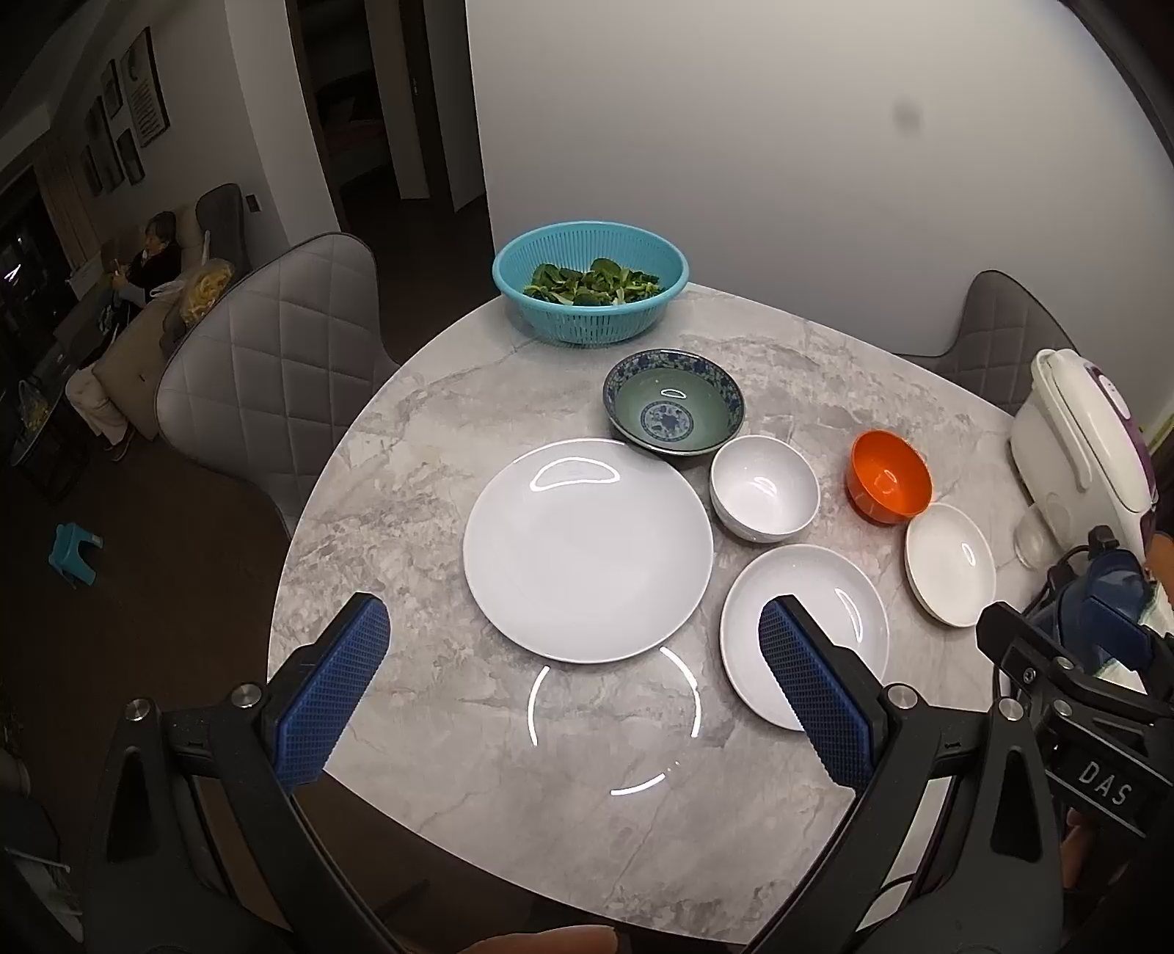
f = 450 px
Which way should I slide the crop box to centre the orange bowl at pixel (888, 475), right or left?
Right
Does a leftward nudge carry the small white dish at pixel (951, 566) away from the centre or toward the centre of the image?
Toward the centre
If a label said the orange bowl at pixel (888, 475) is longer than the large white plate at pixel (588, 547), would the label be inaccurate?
Yes
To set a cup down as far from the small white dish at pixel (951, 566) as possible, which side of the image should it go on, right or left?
Left
